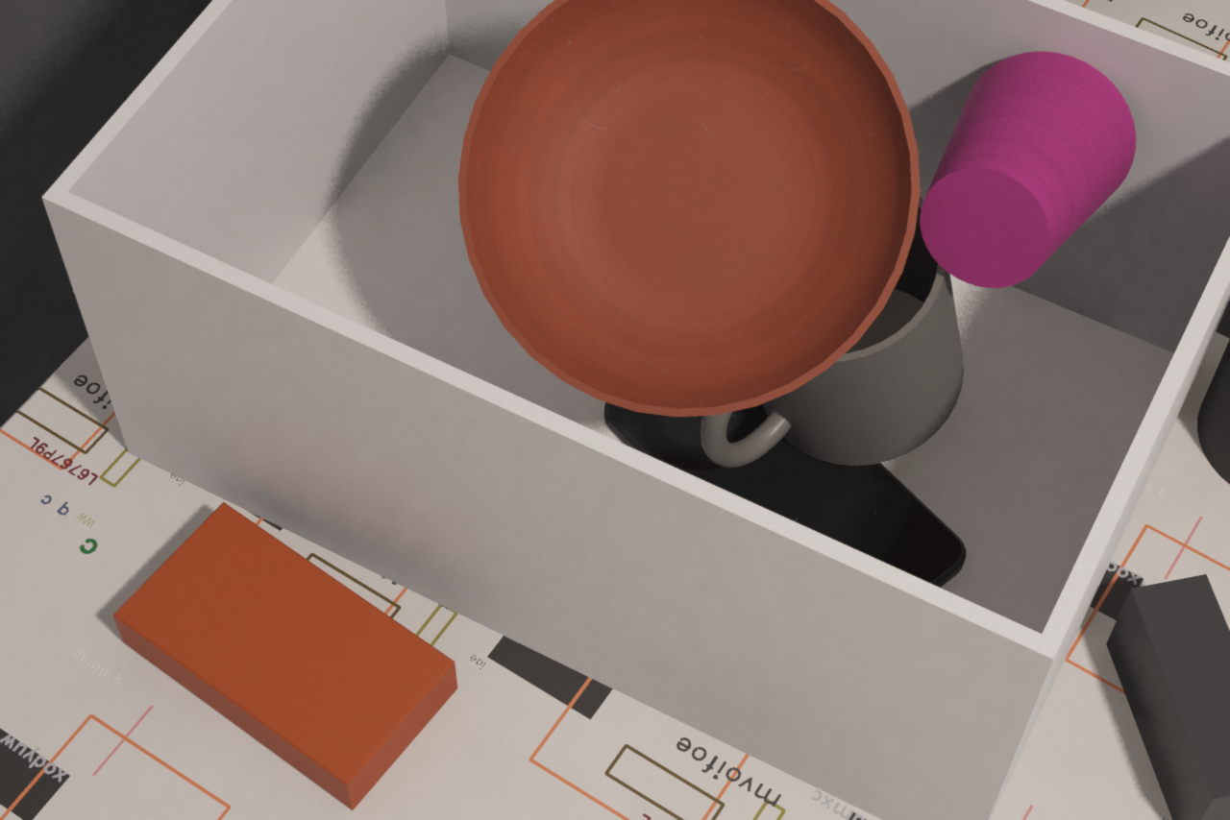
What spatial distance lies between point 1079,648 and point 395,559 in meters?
0.27

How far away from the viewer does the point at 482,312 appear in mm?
933

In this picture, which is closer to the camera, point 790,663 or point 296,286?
point 790,663

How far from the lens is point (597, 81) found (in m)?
0.82

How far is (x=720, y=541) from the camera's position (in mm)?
705

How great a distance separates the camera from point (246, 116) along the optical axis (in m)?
0.85

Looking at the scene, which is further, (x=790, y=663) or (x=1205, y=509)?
(x=1205, y=509)

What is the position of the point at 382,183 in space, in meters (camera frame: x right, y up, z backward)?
(-0.105, 0.102, -0.972)

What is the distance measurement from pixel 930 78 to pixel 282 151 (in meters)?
0.27

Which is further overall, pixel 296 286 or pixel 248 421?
pixel 296 286

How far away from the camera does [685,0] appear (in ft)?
2.63

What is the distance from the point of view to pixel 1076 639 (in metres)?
0.85

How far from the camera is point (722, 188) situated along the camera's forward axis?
2.676 ft

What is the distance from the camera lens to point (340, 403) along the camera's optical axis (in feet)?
2.50

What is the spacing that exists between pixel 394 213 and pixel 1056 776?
379mm

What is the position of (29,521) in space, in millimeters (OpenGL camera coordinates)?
(-239, -46, -877)

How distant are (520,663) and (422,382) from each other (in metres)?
0.17
